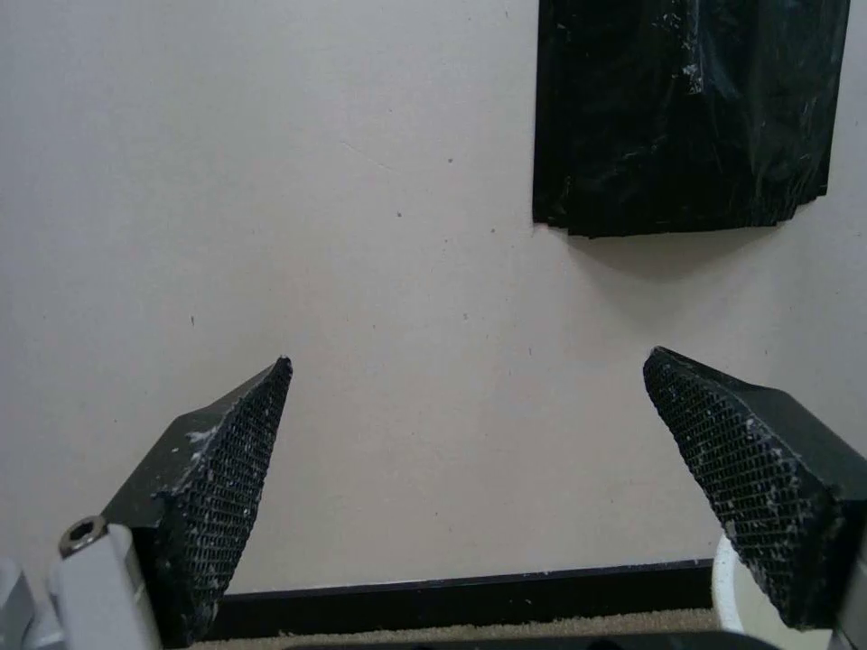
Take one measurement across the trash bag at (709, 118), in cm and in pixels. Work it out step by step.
True span ≈ 31.7 cm
Edges: (536, 118), (834, 118)
Apparent span = 834 - 536 = 298 px
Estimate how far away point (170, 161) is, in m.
0.51
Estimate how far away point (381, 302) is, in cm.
53.7
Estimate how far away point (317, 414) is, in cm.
56.5
